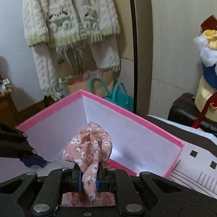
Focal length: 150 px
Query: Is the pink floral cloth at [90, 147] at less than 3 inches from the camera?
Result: No
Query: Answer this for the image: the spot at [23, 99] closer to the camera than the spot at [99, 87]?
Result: No
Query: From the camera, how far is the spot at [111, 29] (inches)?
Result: About 33.9 inches
